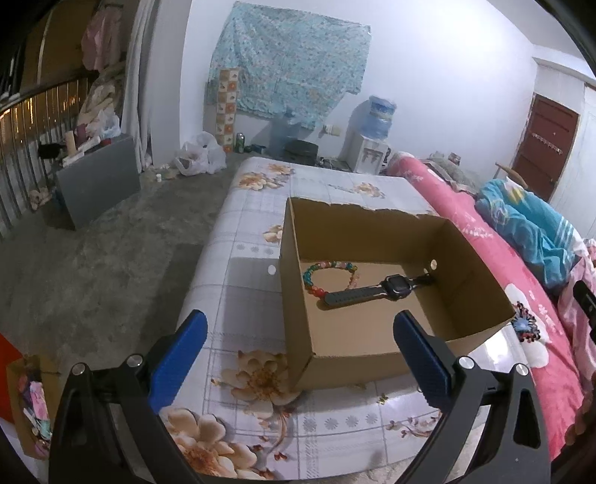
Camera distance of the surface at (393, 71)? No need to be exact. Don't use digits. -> One hundred fifty-three centimetres.
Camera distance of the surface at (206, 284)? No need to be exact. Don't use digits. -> Thirty-one centimetres.
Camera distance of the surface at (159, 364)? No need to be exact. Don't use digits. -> Six centimetres.
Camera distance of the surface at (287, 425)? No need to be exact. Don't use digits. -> Eighteen centimetres.
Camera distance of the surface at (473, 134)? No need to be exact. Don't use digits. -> One hundred seventy-seven centimetres.
